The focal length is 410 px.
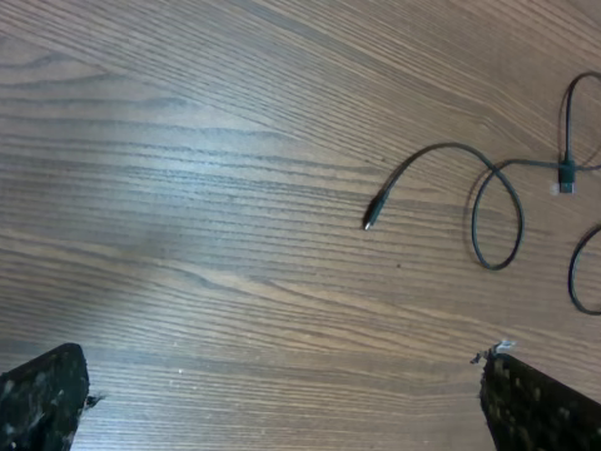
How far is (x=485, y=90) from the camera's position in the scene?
42.9 centimetres

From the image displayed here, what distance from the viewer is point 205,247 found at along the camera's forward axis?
319mm

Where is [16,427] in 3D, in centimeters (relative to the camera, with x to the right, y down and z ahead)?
(-5.1, 3.7, 7.1)

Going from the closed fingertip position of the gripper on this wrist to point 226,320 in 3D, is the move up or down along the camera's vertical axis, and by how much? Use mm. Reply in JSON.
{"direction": "down", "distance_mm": 44}

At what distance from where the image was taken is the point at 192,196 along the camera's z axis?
0.311 metres

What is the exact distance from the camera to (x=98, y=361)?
0.960 feet

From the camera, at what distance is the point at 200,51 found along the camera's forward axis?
304 millimetres

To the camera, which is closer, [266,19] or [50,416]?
[50,416]

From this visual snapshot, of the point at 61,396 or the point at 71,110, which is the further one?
the point at 71,110

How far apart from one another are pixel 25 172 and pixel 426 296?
365mm

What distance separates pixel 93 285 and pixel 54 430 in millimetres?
227

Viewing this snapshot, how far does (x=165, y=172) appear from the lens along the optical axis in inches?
11.85

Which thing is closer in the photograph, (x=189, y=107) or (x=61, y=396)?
(x=61, y=396)

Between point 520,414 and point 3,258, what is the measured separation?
0.301m

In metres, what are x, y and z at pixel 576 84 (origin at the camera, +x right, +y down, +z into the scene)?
(0.330, -0.169, 0.491)

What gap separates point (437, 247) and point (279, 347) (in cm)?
19.1

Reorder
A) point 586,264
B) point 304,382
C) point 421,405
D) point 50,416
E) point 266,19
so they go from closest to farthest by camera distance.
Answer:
point 50,416, point 266,19, point 304,382, point 421,405, point 586,264

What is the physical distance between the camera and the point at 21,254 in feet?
0.873

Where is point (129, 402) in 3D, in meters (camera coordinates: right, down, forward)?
(-0.131, 0.135, 0.305)

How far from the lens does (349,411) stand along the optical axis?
15.51 inches

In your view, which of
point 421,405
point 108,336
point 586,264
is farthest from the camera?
point 586,264

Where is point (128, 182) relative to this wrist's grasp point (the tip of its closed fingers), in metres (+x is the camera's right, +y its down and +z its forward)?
(-0.121, -0.065, 0.195)

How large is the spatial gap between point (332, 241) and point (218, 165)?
0.398 feet

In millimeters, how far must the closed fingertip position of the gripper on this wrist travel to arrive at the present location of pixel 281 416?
300

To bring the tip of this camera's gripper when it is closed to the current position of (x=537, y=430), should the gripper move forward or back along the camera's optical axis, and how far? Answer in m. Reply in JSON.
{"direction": "back", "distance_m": 0.018}

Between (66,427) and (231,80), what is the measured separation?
0.277 meters

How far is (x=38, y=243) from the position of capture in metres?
0.270
